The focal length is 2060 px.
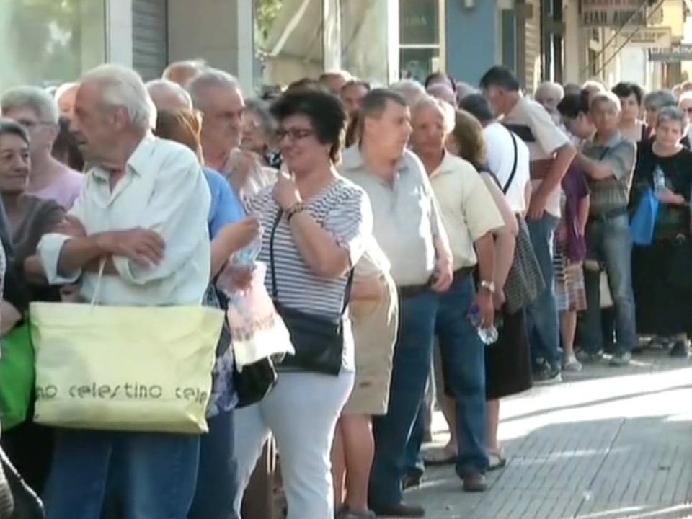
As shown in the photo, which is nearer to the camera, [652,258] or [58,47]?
[58,47]

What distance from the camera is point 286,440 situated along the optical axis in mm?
7139

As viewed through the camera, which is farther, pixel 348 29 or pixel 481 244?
pixel 348 29

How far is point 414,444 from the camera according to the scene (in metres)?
9.74

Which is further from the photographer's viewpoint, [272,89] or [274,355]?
[272,89]

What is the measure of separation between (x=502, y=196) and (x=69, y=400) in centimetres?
428

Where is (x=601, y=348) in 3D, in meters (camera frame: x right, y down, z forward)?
(1.92, 0.67, 15.46)

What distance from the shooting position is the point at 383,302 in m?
8.24

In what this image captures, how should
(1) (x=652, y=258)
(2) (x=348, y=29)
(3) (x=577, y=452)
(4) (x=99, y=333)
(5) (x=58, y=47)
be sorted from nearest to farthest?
1. (4) (x=99, y=333)
2. (3) (x=577, y=452)
3. (5) (x=58, y=47)
4. (1) (x=652, y=258)
5. (2) (x=348, y=29)

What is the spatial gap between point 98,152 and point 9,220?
0.68m

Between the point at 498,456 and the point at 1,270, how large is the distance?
5.26 meters

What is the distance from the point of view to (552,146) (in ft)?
42.2

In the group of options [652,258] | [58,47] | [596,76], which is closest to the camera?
[58,47]

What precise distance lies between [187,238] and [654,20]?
30.1m

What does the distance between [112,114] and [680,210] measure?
32.8 feet

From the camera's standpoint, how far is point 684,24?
44.7 metres

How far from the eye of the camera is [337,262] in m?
7.16

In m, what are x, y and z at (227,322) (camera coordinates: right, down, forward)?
(-0.37, 0.20, 6.43)

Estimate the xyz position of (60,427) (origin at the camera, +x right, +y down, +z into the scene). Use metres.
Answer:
(-0.83, 0.49, 6.00)

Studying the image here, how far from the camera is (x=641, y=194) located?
15373 millimetres

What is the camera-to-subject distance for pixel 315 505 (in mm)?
7192

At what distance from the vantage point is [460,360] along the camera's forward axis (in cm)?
955

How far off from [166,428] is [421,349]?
3.20 meters
